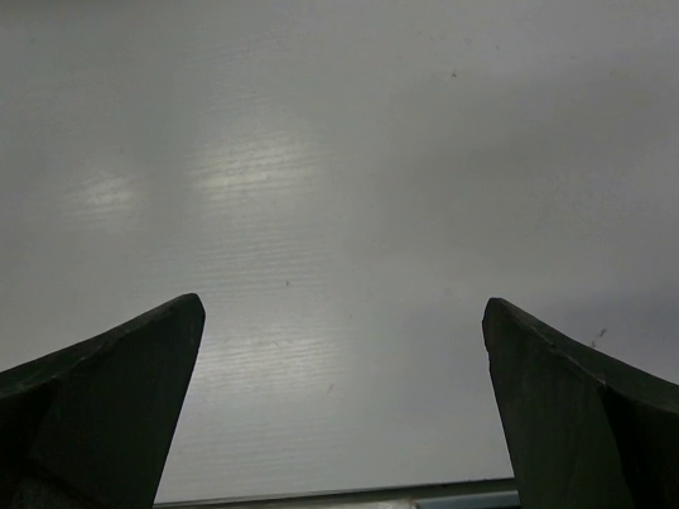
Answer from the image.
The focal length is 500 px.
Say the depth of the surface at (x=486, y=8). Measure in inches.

11.4in.

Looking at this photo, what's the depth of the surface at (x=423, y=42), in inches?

11.6in.

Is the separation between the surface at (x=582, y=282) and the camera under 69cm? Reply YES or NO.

YES.

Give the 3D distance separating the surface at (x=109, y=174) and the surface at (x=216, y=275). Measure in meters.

0.099m.

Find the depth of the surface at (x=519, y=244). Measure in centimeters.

29.4cm.

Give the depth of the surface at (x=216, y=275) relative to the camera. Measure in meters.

0.325m.

